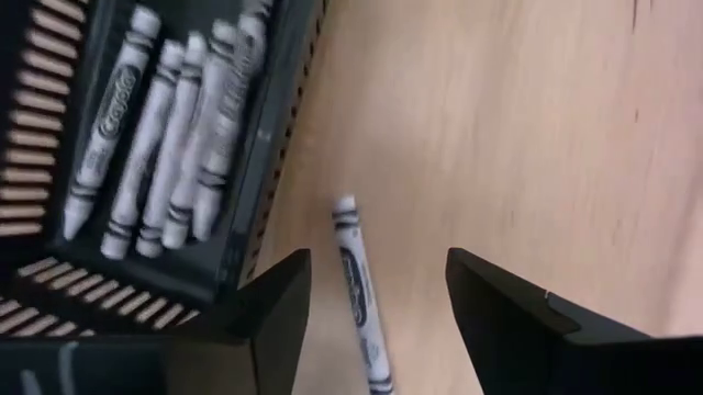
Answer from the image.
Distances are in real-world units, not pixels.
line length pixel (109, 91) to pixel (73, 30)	0.024m
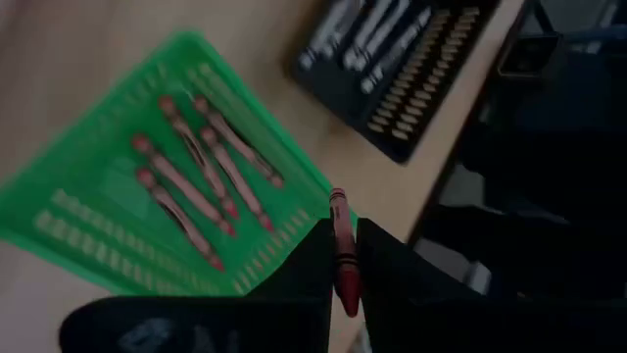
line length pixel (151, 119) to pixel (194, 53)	0.061m
